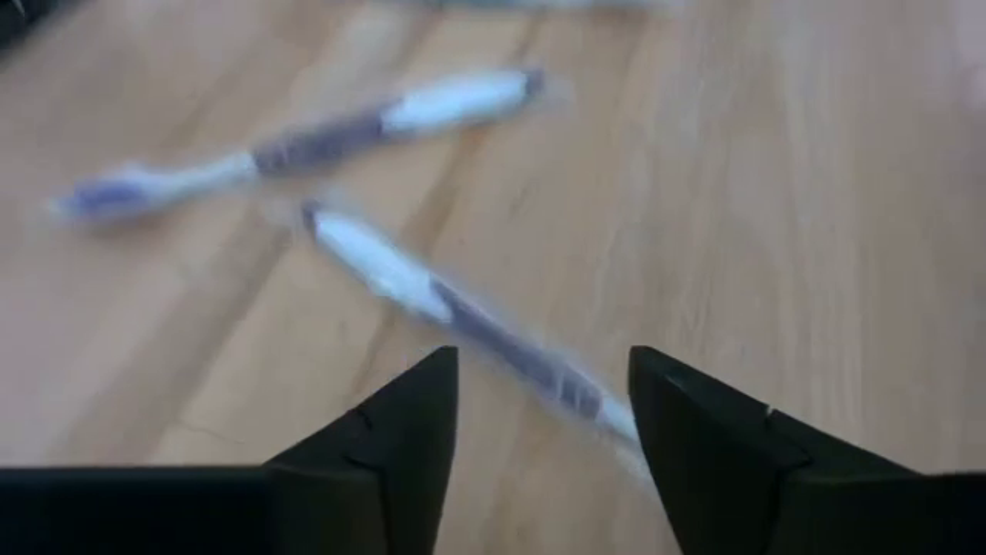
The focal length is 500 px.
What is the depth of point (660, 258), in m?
0.17
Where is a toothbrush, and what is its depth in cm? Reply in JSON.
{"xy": [470, 99], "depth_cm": 21.7}
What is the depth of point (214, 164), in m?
0.20
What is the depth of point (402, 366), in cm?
15.4
